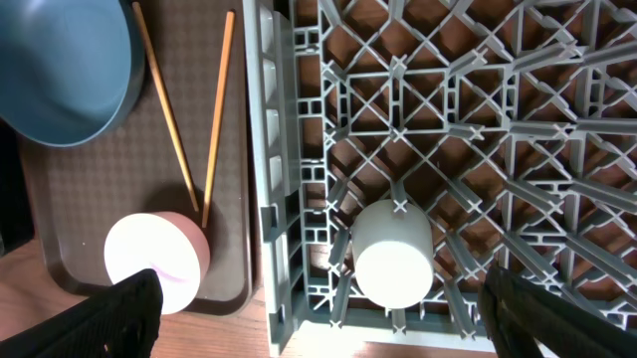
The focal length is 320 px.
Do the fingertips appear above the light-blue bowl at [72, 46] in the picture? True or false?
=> False.
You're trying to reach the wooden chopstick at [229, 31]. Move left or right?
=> Left.
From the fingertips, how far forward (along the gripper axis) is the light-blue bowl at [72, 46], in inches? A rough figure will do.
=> 13 in.
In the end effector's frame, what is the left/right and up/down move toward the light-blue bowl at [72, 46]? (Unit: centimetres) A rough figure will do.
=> 29 cm left, 6 cm up.
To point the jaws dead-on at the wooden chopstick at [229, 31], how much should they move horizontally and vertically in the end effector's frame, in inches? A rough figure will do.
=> 4 in left, 3 in up.
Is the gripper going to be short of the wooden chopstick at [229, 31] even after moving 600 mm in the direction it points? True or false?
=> False.
